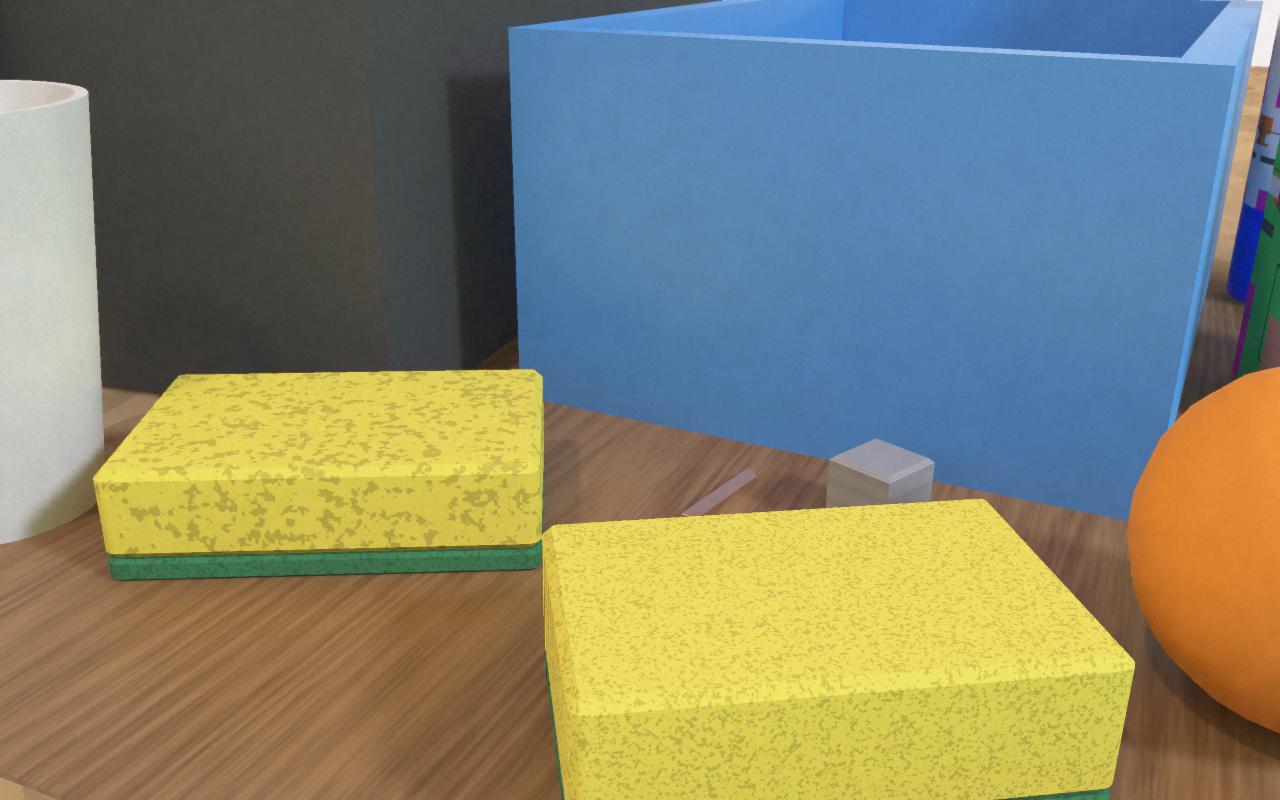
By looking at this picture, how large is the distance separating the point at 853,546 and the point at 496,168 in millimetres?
240

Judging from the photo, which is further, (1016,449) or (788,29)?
(788,29)

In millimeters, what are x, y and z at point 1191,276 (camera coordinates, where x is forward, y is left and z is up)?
(295, -137, 31)

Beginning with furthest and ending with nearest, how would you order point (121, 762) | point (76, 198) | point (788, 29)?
point (788, 29) → point (76, 198) → point (121, 762)

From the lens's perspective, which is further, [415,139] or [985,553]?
[415,139]

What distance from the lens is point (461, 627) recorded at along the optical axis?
10.70 inches

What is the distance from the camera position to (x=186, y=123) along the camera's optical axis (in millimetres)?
362

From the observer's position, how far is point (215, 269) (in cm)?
37.8

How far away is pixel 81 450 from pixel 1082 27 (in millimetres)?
462

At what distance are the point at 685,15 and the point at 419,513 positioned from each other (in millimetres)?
237

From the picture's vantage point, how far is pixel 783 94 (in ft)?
1.075

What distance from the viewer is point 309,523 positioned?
0.939 ft

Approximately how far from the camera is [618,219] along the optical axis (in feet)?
1.196

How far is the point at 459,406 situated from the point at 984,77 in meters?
0.160

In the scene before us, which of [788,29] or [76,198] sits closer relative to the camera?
[76,198]

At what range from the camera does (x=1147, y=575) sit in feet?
0.766

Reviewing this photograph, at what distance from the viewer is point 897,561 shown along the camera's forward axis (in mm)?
232

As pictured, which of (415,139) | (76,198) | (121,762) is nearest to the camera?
(121,762)

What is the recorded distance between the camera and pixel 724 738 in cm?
19.4

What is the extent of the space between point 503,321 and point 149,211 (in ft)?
0.426

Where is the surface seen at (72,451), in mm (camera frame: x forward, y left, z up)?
(313, 149, -14)

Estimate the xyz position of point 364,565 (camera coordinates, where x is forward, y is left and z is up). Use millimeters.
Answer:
(291, 67, -41)

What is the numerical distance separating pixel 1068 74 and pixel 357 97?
0.193 metres
